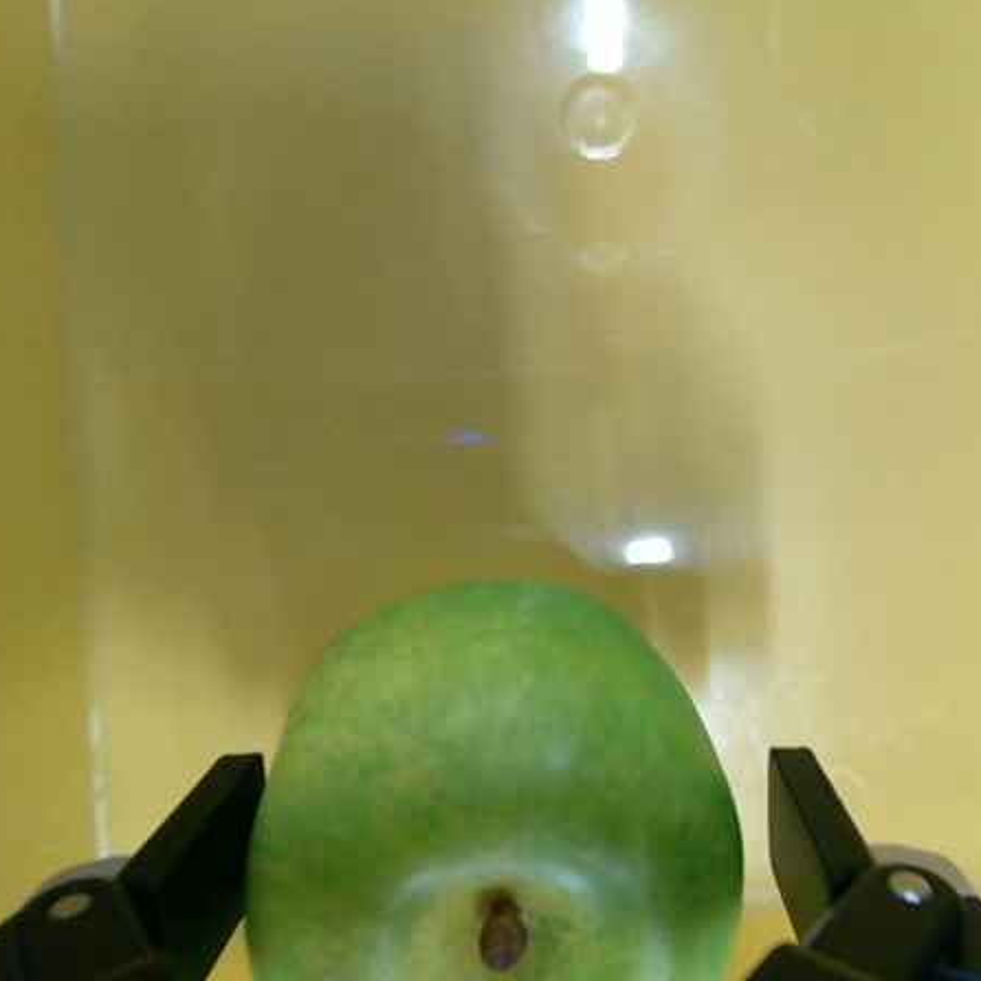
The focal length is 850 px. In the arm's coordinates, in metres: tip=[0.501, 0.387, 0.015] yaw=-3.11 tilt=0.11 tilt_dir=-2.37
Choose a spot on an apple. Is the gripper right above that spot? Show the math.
Apple: at (493, 792)
Where the gripper would land: (518, 766)
Error right in the picture ≈ -0.003 m
Error up in the picture ≈ 0.017 m (as if seen from straight overhead; perspective puts the point's pixel below the landing spot)
Picture right, in the arm's axes = (cos(yaw), sin(yaw)) = (cos(-3.11), sin(-3.11)) = (-1.000, -0.032)
Picture up, in the arm's axes = (-sin(yaw), cos(yaw)) = (0.032, -1.000)
Move = error right · picture right + error up · picture up = -0.003 · (-1.000, -0.032) + 0.017 · (0.032, -1.000) = (0.004, -0.017) m
Goal = tip + move = (0.501, 0.387) + (0.004, -0.017) = (0.505, 0.370) m
Length of the move = √(0.004² + (-0.017)²) = 0.017 m
Lined up (within 0.02 m)? 0.017 < 0.02, so yes
